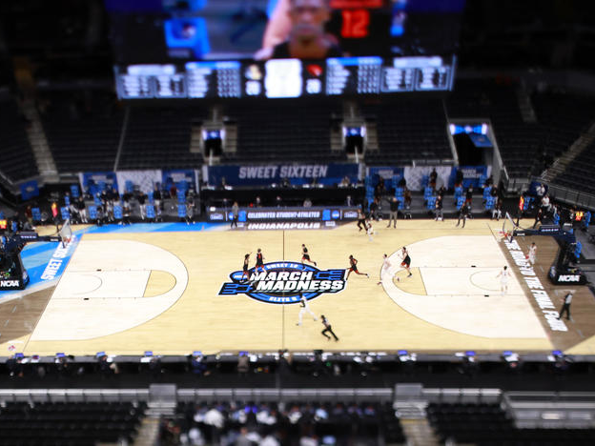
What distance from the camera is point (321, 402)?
1951 centimetres

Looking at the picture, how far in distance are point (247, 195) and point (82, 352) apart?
1469 cm

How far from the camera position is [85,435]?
17.4 meters

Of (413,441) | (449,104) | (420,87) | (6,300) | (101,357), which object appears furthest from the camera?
(449,104)

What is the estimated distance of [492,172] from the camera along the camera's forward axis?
123 ft

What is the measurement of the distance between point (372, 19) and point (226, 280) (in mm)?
15039

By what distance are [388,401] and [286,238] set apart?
42.7 feet

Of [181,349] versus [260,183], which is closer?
[181,349]

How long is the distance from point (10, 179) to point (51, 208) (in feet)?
12.1

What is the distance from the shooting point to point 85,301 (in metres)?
26.1

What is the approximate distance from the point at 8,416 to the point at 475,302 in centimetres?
1862

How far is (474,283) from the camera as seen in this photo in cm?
2684

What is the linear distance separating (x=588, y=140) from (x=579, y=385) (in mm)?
20909

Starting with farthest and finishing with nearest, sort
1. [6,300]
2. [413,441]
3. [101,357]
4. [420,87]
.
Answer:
1. [420,87]
2. [6,300]
3. [101,357]
4. [413,441]

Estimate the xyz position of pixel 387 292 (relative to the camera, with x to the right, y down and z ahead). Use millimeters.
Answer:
(4047, 3107, 26336)

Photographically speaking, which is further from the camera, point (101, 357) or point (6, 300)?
point (6, 300)

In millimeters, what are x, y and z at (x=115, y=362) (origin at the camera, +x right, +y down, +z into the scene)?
(-6751, 5192, 21648)

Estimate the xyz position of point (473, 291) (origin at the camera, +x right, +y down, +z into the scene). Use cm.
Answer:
(788, 305, 2629)

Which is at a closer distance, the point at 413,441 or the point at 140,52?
the point at 413,441

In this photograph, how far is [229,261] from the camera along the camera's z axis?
29021 millimetres

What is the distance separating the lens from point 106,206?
33.3 m

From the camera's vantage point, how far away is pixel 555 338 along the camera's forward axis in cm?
2334

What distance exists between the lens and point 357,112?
39.6 metres
